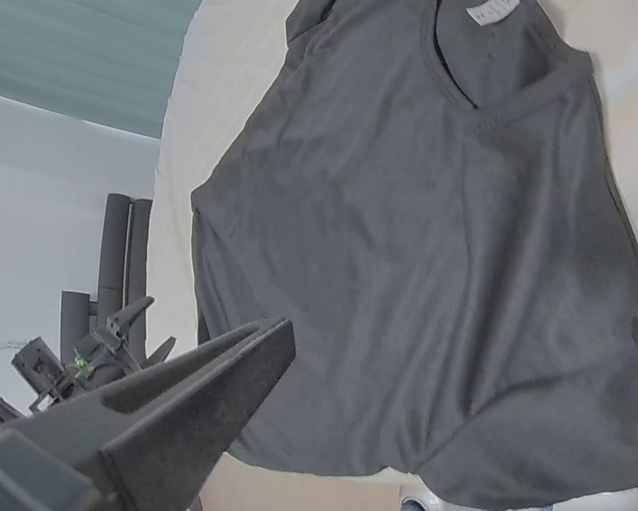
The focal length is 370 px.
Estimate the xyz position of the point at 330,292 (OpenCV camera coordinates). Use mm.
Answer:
(9, 29, 309)

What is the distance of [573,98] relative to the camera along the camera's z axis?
13.0cm

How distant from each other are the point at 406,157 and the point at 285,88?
0.724ft

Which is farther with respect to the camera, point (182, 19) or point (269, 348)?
point (182, 19)

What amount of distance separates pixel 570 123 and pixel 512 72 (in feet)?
0.166

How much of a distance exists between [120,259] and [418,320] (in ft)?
8.126

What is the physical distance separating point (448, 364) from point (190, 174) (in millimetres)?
726

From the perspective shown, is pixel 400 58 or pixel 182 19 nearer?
pixel 400 58

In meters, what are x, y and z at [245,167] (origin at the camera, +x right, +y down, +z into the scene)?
(-0.096, -0.108, 0.486)

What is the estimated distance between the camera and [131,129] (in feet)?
8.272

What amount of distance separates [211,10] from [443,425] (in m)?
1.264

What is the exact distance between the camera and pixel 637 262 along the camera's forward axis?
11.8 cm

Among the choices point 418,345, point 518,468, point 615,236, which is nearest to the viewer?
point 615,236

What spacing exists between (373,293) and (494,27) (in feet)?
0.635

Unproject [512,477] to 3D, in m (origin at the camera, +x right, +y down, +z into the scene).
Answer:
(0.091, 0.127, 0.179)

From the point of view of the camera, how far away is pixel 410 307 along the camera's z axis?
23.2 cm

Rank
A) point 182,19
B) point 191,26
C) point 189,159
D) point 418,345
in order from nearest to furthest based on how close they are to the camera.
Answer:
point 418,345 < point 189,159 < point 191,26 < point 182,19

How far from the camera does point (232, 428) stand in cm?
8.7

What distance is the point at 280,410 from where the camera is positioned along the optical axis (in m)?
0.385

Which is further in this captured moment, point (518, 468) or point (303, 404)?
point (303, 404)

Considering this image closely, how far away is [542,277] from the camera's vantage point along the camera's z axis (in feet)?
0.510

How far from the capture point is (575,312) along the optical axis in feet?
0.458

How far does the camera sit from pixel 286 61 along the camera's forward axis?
15.88 inches
